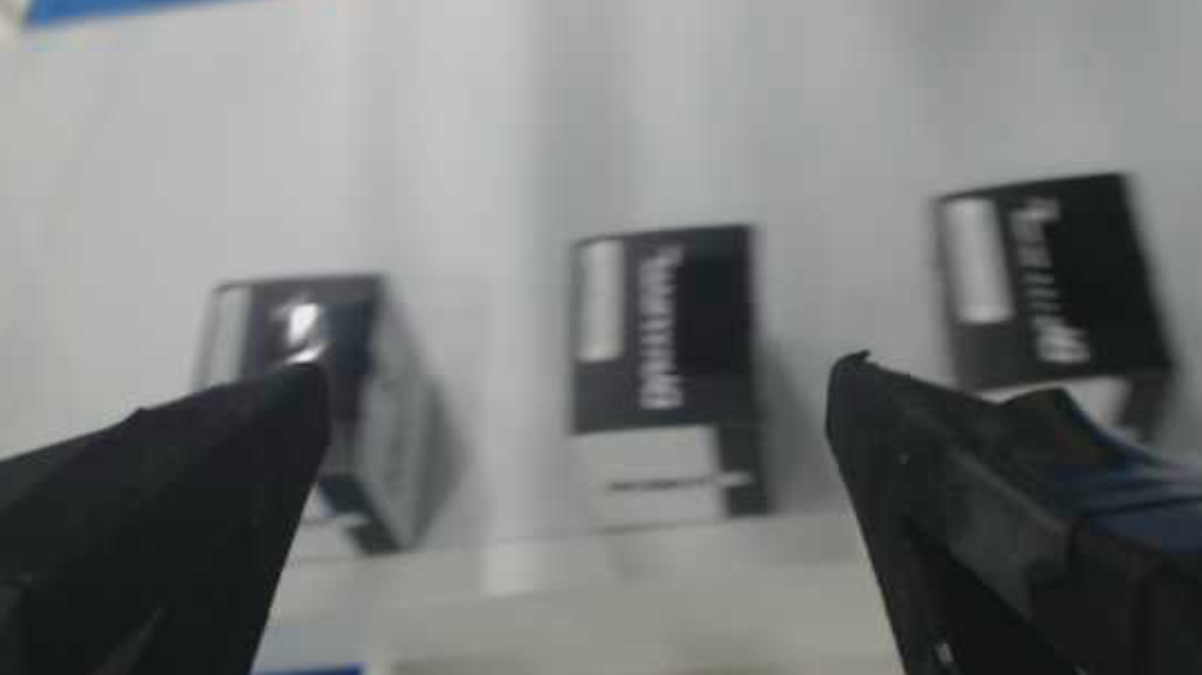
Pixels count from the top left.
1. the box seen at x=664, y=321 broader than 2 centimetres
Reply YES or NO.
YES
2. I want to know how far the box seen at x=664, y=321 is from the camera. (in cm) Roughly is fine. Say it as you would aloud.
thirty-six centimetres
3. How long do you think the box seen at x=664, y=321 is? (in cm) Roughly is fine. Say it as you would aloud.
eight centimetres
